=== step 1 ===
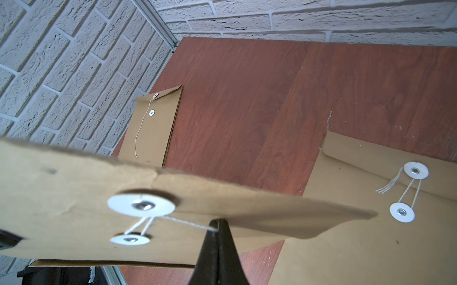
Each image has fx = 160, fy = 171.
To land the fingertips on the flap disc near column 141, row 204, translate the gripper 0.03 metres left, 0.03 metres up and 0.01 metres back.
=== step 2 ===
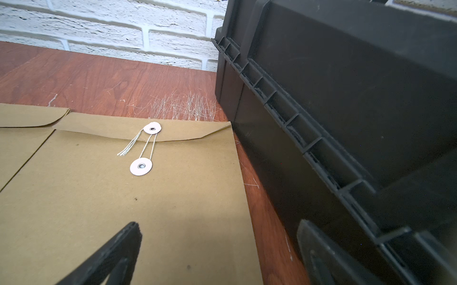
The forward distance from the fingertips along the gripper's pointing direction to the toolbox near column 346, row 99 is 0.04 metres.
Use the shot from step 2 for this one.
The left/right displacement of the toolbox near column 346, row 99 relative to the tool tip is 0.08 metres right.
